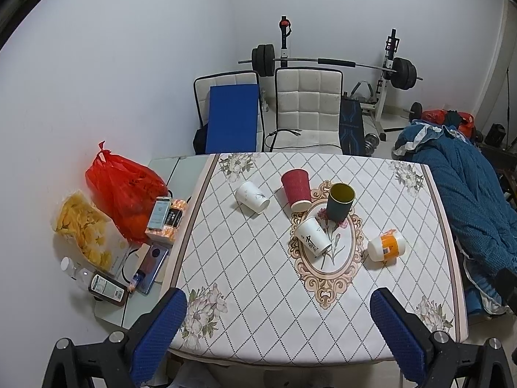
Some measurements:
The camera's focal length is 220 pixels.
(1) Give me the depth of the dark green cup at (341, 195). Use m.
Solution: 0.609
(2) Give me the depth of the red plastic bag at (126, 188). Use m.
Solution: 0.574
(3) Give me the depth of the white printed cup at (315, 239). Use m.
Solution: 0.572
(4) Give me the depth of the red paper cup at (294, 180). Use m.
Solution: 0.657
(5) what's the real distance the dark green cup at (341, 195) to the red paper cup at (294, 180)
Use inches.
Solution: 5.7
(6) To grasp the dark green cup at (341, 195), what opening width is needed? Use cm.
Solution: 6.8
